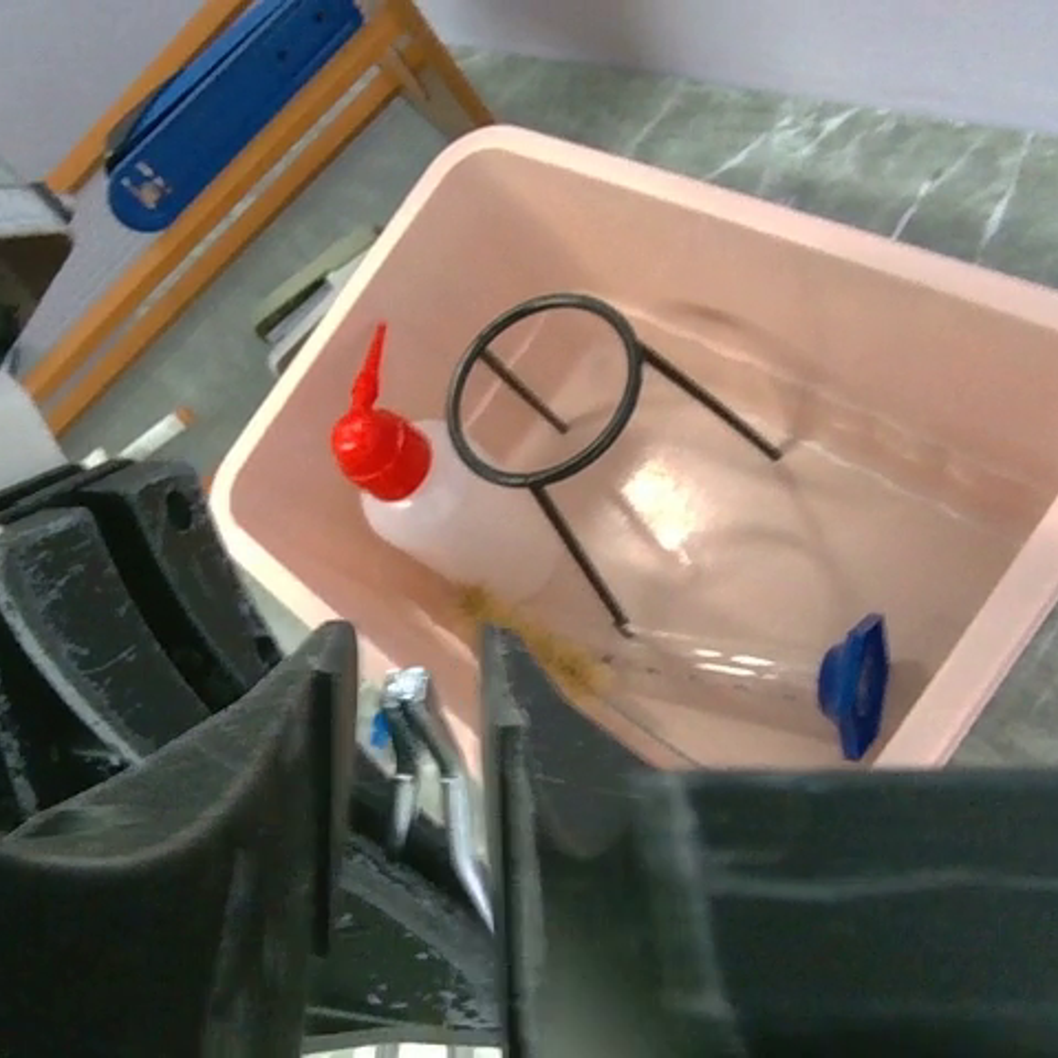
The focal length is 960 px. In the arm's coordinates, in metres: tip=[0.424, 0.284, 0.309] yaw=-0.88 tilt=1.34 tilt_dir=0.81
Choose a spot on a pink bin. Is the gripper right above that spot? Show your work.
Pink bin: at (957, 395)
Going straight down, the gripper lands at: (794, 844)
Gap right in the picture ≈ 0.092 m
Gap up in the picture ≈ 0.134 m
Picture right, in the arm's axes = (cos(yaw), sin(yaw)) = (cos(-0.88), sin(-0.88)) = (0.637, -0.771)
Picture up, in the arm's axes = (-sin(yaw), cos(yaw)) = (0.771, 0.637)
Move = gap right * picture right + gap up * picture up = 0.092 * (0.637, -0.771) + 0.134 * (0.771, 0.637) = (0.162, 0.014) m
New position = tip + move = (0.424, 0.284) + (0.162, 0.014) = (0.586, 0.298) m
Length of the move = sqrt(0.162^2 + 0.014^2) = 0.163 m
Lined up (within 0.02 m)? 0.163 >= 0.02, so no
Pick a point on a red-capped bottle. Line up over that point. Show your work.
Red-capped bottle: at (470, 527)
Going straight down, the gripper lands at: (794, 844)
Gap right in the picture ≈ -0.100 m
Gap up in the picture ≈ 0.128 m
Picture right, in the arm's axes = (cos(yaw), sin(yaw)) = (cos(-0.88), sin(-0.88)) = (0.637, -0.771)
Picture up, in the arm's axes = (-sin(yaw), cos(yaw)) = (0.771, 0.637)
Move = gap right * picture right + gap up * picture up = -0.100 * (0.637, -0.771) + 0.128 * (0.771, 0.637) = (0.035, 0.159) m
New position = tip + move = (0.424, 0.284) + (0.035, 0.159) = (0.459, 0.443) m
Length of the move = sqrt(0.035^2 + 0.159^2) = 0.163 m
Lined up before the move (within 0.02 m)? 0.163 >= 0.02, so no
